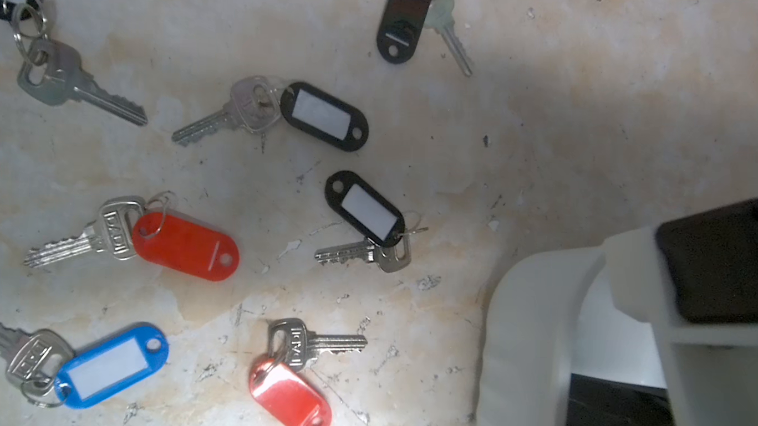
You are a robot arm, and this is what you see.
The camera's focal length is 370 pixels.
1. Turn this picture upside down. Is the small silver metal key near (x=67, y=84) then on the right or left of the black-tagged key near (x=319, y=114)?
right
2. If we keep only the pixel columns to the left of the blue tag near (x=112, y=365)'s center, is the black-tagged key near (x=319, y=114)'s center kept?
no
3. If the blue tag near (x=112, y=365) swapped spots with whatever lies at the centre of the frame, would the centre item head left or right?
left
